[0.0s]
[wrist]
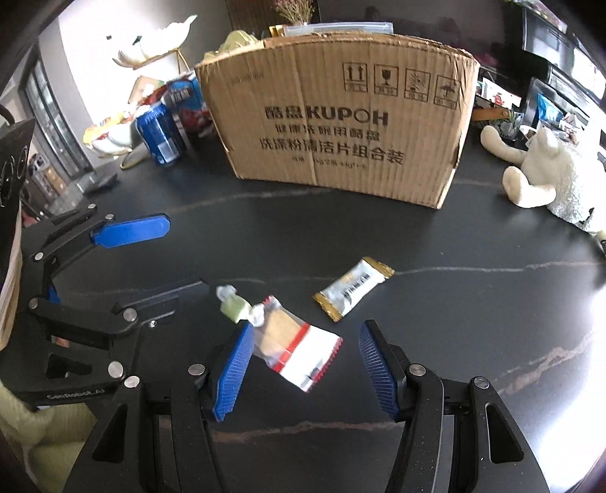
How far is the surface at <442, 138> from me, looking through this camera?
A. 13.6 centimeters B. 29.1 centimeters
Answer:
A.
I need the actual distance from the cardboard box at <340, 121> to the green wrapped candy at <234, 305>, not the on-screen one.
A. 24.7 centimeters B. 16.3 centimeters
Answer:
B.
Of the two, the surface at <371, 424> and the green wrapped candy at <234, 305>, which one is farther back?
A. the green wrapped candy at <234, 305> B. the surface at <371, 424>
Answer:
A.
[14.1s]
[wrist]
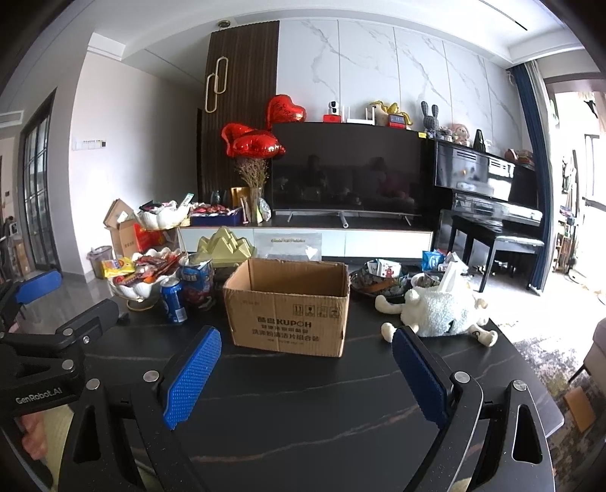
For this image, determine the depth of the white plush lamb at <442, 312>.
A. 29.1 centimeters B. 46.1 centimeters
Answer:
B.
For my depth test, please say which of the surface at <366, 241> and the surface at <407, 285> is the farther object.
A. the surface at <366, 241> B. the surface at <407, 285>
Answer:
A.
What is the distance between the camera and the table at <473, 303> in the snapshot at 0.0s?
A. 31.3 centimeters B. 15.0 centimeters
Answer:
B.
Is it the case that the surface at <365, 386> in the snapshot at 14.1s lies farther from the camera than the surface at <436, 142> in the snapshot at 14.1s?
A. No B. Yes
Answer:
A.
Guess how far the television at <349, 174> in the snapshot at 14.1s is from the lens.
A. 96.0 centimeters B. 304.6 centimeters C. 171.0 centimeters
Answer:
C.
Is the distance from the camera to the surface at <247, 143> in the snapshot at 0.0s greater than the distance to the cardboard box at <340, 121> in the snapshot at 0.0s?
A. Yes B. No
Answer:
A.
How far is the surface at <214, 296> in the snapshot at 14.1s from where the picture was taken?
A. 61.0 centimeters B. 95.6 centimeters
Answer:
A.
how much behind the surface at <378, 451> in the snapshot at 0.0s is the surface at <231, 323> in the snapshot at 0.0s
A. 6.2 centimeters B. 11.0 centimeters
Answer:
A.
